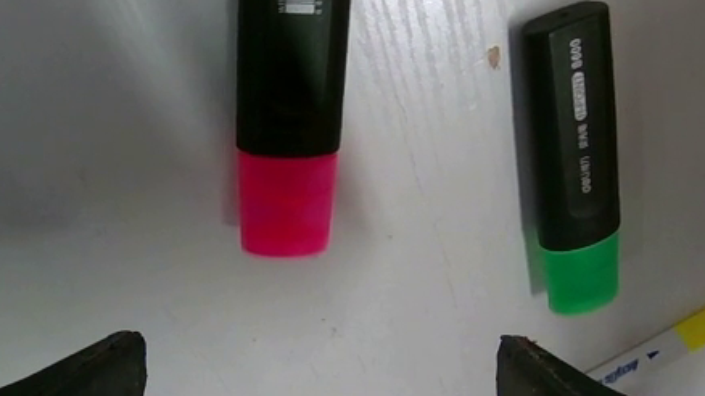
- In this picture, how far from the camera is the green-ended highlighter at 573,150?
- 7.3 inches.
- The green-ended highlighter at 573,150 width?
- 1.1 inches.
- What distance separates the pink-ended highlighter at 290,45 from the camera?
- 5.8 inches.
